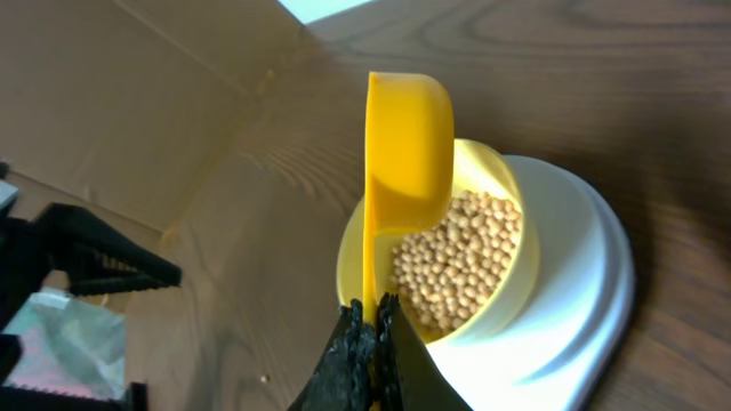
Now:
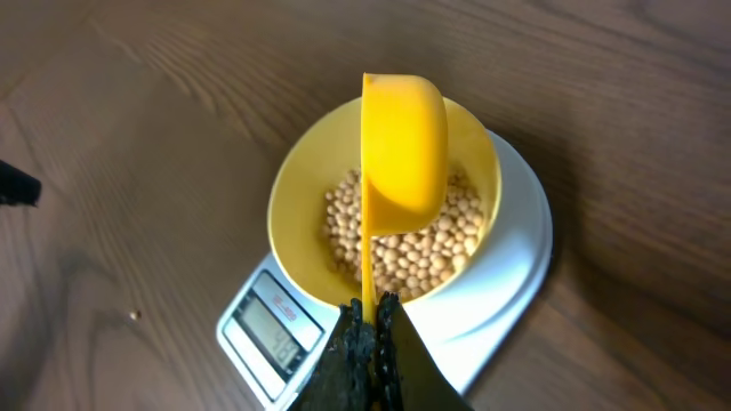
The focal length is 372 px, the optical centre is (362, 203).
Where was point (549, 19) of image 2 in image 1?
[599, 36]
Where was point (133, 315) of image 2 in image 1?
[263, 379]
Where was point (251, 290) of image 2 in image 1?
hidden
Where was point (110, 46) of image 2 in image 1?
[244, 162]
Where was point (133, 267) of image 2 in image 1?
[263, 337]
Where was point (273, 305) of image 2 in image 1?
hidden
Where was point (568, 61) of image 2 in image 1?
[626, 69]
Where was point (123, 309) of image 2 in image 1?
[257, 375]
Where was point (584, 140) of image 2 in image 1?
[659, 146]
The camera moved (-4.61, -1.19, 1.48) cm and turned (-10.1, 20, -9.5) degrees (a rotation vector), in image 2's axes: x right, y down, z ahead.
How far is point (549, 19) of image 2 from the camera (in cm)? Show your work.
Match in image 1: (599, 36)
Lens distortion: small
Without the rotation = (599, 36) rotated by (10.1, -20, 9.5) degrees = (483, 14)
Parallax in x = 483 - 549 = -66 px
Pixels from centre = 483 - 362 = 121 px
Depth = (focal length * move right - pixels from centre * move ahead) / parallax = (372 * (-4.61) - 121 * 1.48) / (-66) = (-1714.92 - 179.08) / (-66) = -1894 / (-66) = 28.7 cm
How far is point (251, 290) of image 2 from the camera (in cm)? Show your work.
Match in image 1: hidden, so can't triangulate
Depth by eye: about 25.9 cm
